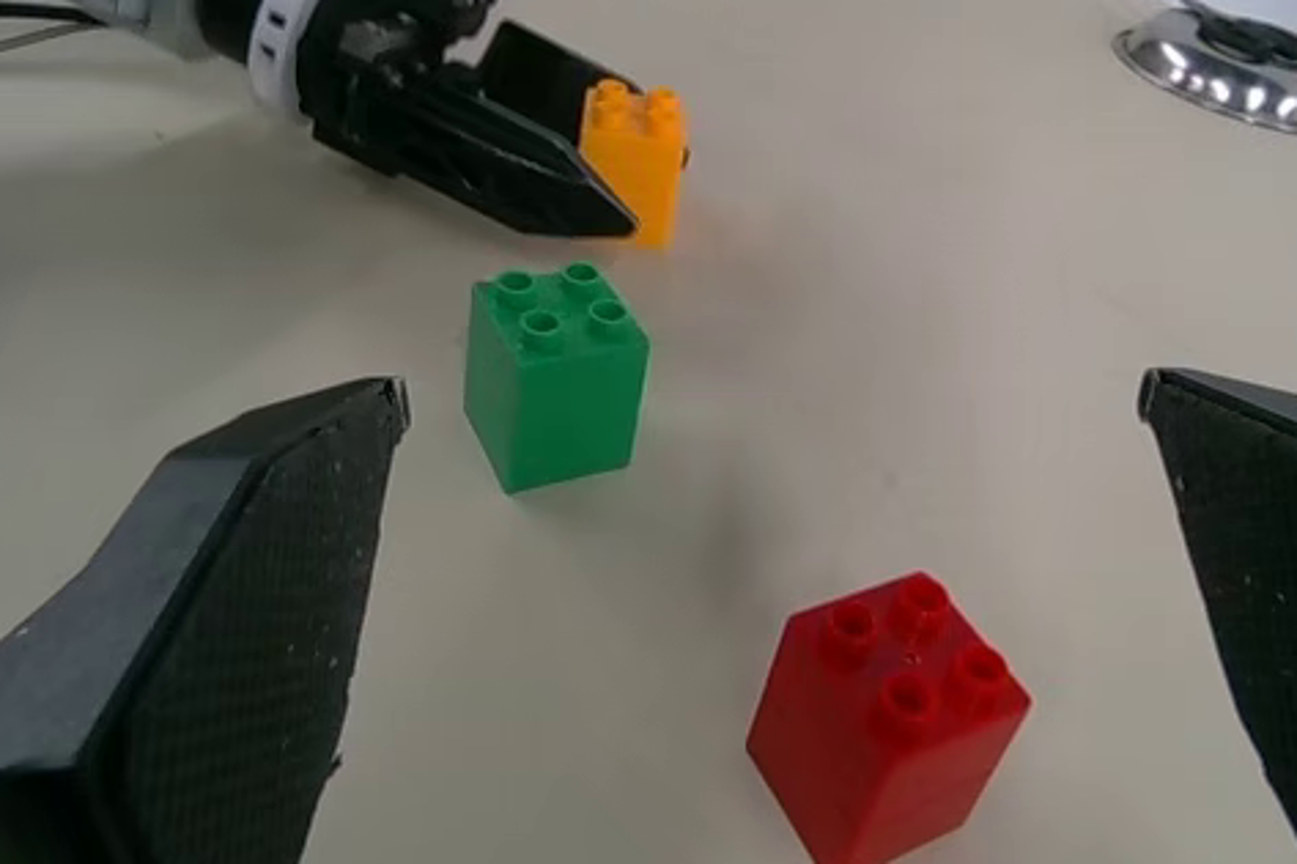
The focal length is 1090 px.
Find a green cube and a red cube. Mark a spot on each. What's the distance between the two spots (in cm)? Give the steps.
Green cube: pixel (558, 377), depth ≈ 23.4 cm
Red cube: pixel (889, 722), depth ≈ 17.2 cm
Difference across the image ≈ 8.1 cm
Depth difference = 23.4 - 17.2 = 6.2 cm
Straight-line distance = sqrt(difference across the image^2 + depth difference^2) = sqrt(8.1^2 + 6.2^2) = 10.2 cm
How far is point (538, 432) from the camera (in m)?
0.241
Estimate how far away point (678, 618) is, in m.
0.234
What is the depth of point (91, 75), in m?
0.364
